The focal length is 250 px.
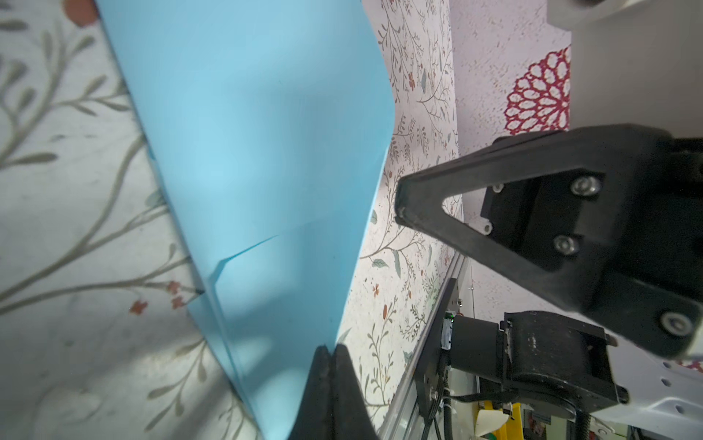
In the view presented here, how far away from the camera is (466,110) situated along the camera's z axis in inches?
20.06

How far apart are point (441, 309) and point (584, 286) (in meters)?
0.265

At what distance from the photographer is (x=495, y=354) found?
0.283 metres

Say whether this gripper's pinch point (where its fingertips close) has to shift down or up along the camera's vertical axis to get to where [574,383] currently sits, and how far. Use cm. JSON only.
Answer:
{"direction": "down", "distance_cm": 8.8}

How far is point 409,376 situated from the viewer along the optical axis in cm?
24.6

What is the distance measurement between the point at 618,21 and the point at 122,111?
17.5 cm

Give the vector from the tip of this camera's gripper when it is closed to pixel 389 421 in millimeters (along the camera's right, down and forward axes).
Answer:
(52, 113, 116)

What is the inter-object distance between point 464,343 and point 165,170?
0.352 m

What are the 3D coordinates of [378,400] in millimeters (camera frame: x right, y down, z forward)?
(38, 135, 195)

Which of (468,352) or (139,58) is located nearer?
(139,58)

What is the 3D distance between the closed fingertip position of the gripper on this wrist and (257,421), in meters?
0.041

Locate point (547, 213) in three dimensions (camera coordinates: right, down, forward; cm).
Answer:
(8.8, -0.2, 9.9)

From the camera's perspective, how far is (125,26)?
2.63 inches

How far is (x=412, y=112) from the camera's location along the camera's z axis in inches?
10.52

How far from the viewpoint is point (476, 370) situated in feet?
0.953

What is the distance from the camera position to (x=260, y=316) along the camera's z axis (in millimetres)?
102

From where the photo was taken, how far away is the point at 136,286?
71 millimetres

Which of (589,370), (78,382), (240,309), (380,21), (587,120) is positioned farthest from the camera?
(589,370)

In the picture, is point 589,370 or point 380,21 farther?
point 589,370

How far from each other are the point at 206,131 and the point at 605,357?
1.199ft

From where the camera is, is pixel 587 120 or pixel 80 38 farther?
pixel 587 120

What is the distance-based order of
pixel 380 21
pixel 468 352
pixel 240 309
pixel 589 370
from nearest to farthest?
pixel 240 309
pixel 380 21
pixel 589 370
pixel 468 352

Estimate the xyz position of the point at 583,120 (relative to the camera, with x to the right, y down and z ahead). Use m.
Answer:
(0.124, -0.044, 0.120)

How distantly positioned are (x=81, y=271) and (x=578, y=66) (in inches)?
7.87

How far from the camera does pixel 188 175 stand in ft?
0.256

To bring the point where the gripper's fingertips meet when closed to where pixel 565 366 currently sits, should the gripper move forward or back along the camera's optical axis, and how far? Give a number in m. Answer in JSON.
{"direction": "forward", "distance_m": 0.137}

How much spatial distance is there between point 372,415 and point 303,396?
0.504 ft
